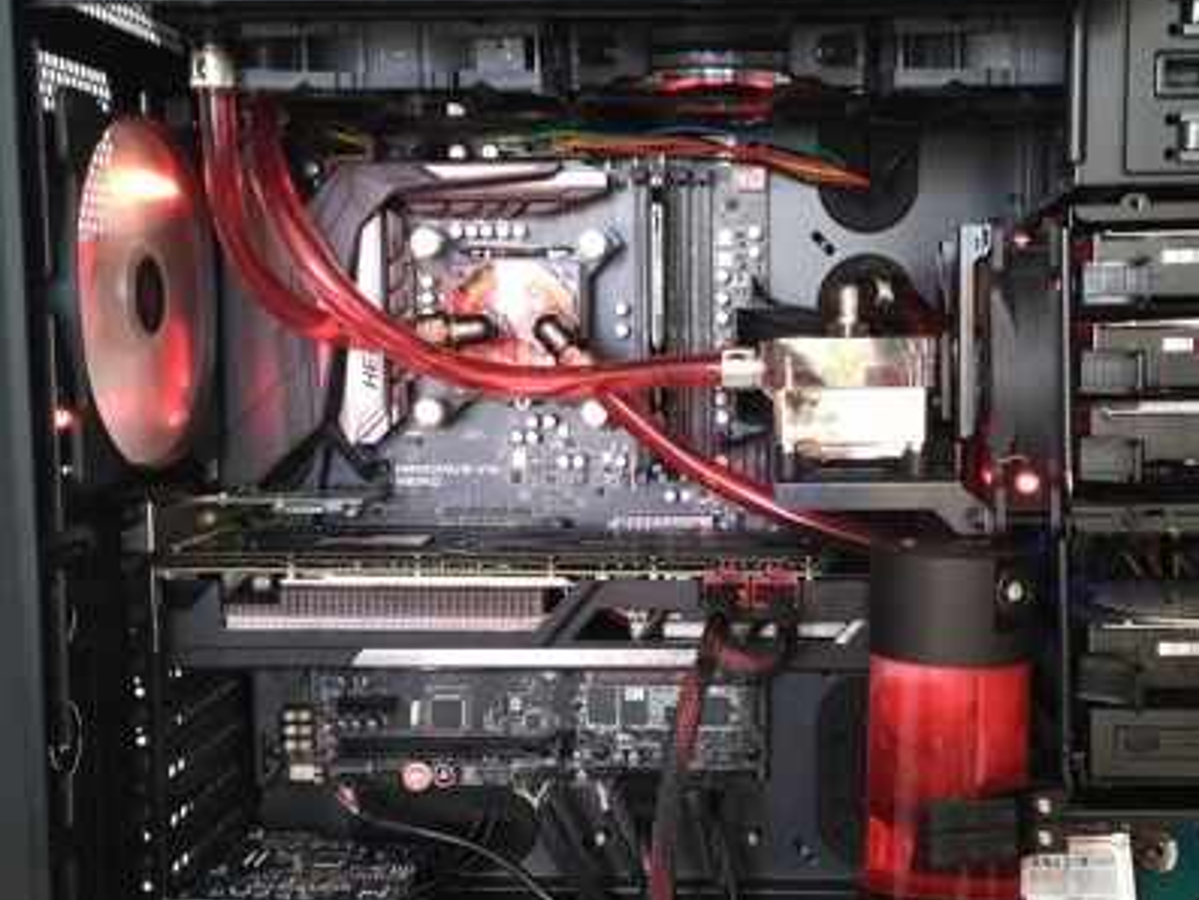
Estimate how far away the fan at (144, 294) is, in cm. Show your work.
Opposite edges: (135, 116), (153, 472)
Real size ≈ 13.7 cm
Size in pixels = √((153 − 135)² + (472 − 116)²) = 356 px
Focal length ≈ 1560 px
Distance from the camera = focal length × real size ÷ size in pixels = 1560 × 13.7 ÷ 356 = 60.0 cm
